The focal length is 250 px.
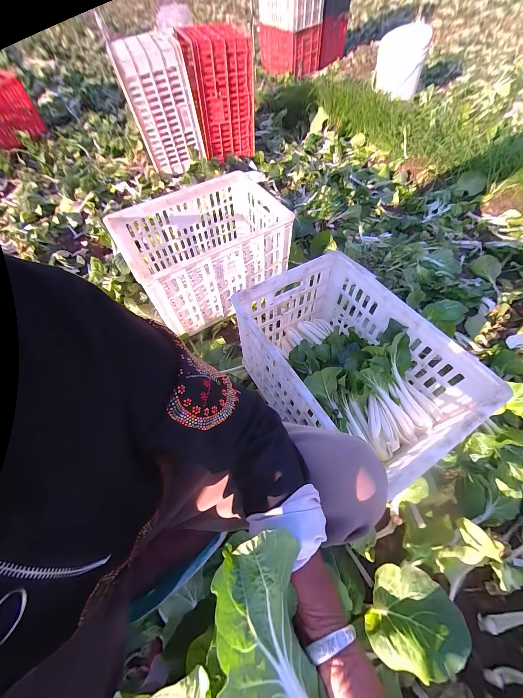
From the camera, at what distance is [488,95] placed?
172.7cm

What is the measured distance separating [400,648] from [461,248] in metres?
1.39

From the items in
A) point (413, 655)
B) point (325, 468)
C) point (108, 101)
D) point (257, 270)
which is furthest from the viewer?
point (108, 101)

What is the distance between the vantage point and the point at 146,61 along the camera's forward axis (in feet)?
3.33

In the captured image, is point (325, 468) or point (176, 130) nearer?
point (325, 468)

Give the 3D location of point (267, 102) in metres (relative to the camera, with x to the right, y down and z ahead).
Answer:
(0.042, -1.820, 1.850)

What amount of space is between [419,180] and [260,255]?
1.23 meters

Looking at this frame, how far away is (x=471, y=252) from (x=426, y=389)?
0.92 m

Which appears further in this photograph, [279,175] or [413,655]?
[279,175]

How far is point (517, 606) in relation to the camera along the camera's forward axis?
0.53m

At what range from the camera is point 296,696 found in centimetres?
19.0

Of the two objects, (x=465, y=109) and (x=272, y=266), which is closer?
(x=272, y=266)

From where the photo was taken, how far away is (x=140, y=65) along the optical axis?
1.04 meters

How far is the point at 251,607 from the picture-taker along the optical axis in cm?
20.8

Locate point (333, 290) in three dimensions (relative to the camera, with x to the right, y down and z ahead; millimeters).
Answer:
(219, -177, 765)

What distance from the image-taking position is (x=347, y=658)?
202 mm

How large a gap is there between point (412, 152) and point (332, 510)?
1912 millimetres

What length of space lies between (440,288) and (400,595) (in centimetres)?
91.0

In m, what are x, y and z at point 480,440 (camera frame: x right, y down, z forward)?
(0.527, 0.219, 0.603)

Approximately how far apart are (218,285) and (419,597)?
0.85 m

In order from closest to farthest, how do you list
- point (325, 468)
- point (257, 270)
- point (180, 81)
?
point (325, 468) → point (257, 270) → point (180, 81)

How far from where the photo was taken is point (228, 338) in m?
0.94

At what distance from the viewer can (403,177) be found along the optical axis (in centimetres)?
139.0
